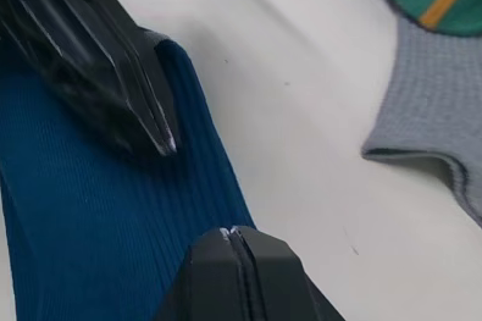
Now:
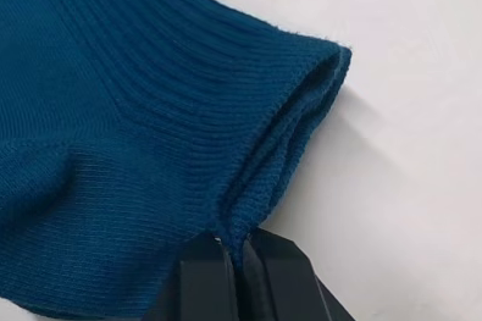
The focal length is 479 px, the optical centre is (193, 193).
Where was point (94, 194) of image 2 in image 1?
out of view
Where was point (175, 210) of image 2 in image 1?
out of view
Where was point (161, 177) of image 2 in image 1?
out of view
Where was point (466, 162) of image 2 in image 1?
out of view
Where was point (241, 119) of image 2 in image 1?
out of view
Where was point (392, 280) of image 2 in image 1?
out of view
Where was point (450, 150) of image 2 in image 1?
out of view
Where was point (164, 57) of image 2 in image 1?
out of view
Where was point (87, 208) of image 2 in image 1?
out of view
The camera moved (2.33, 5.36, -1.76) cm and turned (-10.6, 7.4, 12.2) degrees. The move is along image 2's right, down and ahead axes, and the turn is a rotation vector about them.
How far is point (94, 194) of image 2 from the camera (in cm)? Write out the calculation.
Same point in image 1: out of view, so can't triangulate
Estimated depth ≈ 11.0 cm
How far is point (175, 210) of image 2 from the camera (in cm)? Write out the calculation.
Same point in image 1: out of view, so can't triangulate
Estimated depth ≈ 10.4 cm
